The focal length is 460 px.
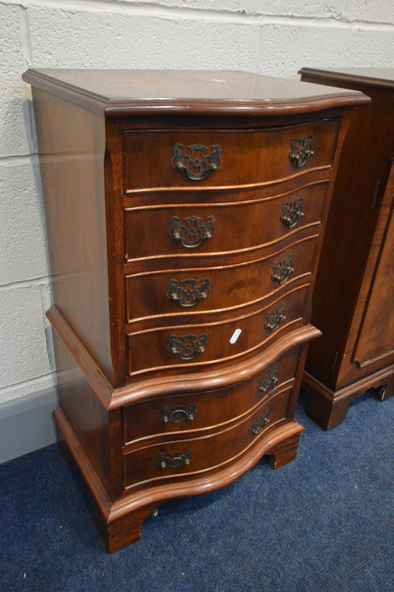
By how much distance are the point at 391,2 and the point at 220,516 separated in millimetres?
1723

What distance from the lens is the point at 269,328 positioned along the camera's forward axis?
3.60 feet

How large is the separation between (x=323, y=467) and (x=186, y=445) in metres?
0.58

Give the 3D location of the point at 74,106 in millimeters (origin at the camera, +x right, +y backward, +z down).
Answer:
(-216, -802, -332)

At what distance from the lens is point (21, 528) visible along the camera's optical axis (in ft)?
3.97

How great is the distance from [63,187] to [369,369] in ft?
3.92

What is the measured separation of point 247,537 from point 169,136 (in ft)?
3.42

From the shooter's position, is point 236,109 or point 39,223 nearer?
point 236,109

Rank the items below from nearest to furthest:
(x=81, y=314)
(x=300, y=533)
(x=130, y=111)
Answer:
(x=130, y=111), (x=81, y=314), (x=300, y=533)

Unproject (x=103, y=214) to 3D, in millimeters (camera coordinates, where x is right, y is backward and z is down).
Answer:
(-160, -786, -141)

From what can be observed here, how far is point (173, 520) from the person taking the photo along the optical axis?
1.25 meters

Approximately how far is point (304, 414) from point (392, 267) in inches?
24.5

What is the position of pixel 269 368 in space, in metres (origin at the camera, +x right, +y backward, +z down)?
(0.19, -1.18, 0.19)

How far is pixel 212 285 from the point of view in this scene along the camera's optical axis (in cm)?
92

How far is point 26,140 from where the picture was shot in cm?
109

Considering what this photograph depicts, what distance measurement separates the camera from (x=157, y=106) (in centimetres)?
69

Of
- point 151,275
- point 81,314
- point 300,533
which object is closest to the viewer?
point 151,275

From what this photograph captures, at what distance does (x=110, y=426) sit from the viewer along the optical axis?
984 mm

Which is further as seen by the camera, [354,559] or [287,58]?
[287,58]

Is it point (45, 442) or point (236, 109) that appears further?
point (45, 442)

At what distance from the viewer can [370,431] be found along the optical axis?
160 cm

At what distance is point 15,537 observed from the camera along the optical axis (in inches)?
46.8

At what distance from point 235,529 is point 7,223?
3.31 feet
